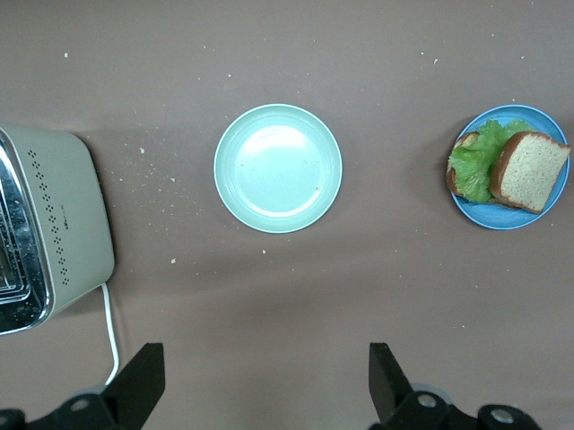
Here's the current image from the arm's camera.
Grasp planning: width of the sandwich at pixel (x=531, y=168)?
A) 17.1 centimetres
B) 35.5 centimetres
A) 17.1 centimetres

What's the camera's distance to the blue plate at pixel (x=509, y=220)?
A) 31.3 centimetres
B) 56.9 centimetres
B) 56.9 centimetres

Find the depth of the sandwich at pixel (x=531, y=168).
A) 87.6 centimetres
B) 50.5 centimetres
B) 50.5 centimetres

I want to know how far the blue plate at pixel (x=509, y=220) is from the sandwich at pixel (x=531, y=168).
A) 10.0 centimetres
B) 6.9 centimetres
A) 10.0 centimetres

